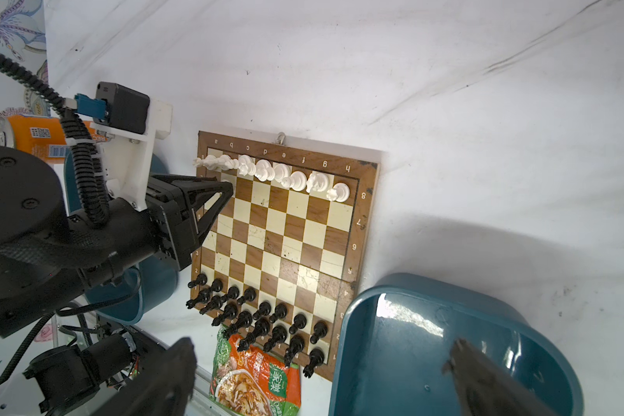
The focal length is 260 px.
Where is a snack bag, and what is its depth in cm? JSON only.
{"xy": [256, 387], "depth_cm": 36.4}
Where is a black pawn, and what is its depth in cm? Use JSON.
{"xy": [315, 356], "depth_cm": 29.7}
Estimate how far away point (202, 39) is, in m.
0.339
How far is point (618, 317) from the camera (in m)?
0.202
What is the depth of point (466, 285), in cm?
24.4
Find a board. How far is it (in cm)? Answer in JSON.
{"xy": [284, 243], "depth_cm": 30.5}
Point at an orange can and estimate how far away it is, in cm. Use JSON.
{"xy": [32, 134], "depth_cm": 35.6}
